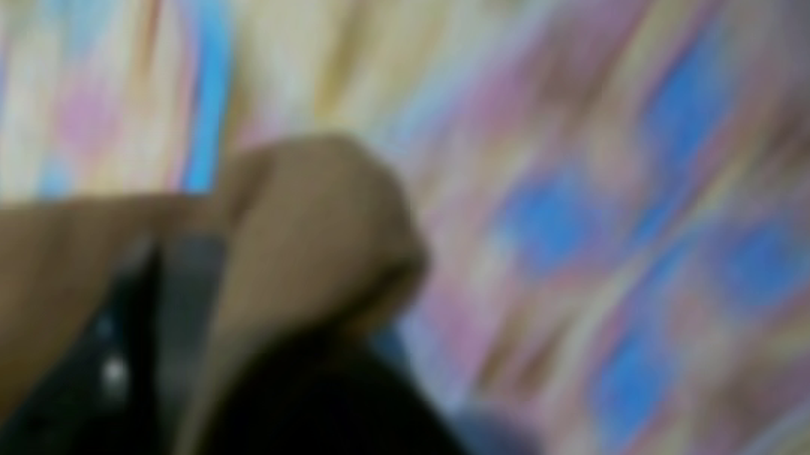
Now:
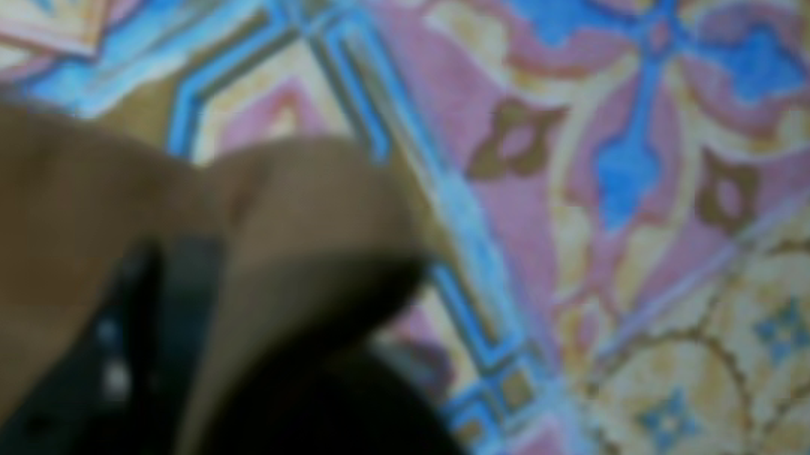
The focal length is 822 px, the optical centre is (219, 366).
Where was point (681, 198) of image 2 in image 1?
[697, 402]
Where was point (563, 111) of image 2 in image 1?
[563, 333]
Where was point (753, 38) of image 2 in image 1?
[759, 241]
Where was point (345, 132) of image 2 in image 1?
hidden
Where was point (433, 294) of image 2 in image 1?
out of view
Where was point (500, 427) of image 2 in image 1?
out of view
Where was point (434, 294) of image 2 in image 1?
out of view
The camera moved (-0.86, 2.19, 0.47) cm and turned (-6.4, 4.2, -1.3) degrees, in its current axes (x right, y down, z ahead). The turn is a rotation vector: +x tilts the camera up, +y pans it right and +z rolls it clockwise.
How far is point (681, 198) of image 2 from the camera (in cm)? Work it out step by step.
Match in image 1: (697, 402)
Lens distortion: small
With the camera's turn undone = (697, 402) rotated by (6.4, -4.2, 1.3) degrees = (620, 320)
Disparity in y = 320 - 198 = 122 px
Pixels from centre = 320 - 366 = -46 px
Depth = (focal length · move down - pixels from centre · move ahead) / disparity = (822 · 2.19 - (-46) · 0.47) / 122 = (1800.18 - (-21.62)) / 122 = 1821.8 / 122 = 14.9 cm
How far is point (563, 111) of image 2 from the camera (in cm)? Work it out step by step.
Match in image 1: (563, 333)
Lens distortion: small
With the camera's turn undone = (563, 333) rotated by (6.4, -4.2, 1.3) degrees = (499, 249)
Disparity in y = 249 - 111 = 138 px
Pixels from centre = 249 - 366 = -117 px
Depth = (focal length · move down - pixels from centre · move ahead) / disparity = (822 · 2.19 - (-117) · 0.47) / 138 = (1800.18 - (-54.99)) / 138 = 1855.17 / 138 = 13.4 cm
